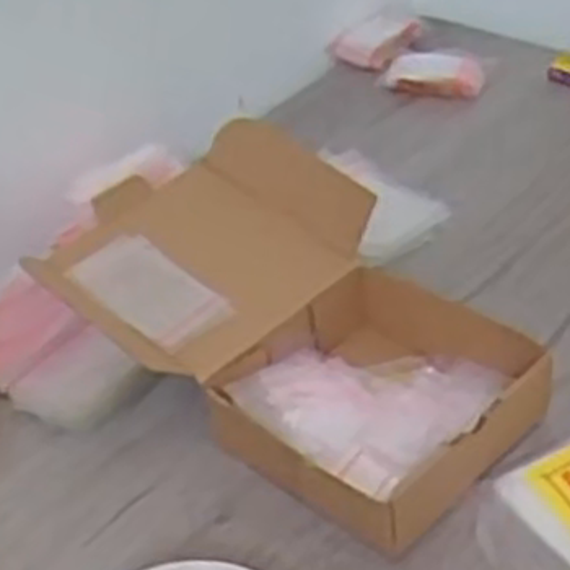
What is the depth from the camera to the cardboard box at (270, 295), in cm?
76.0
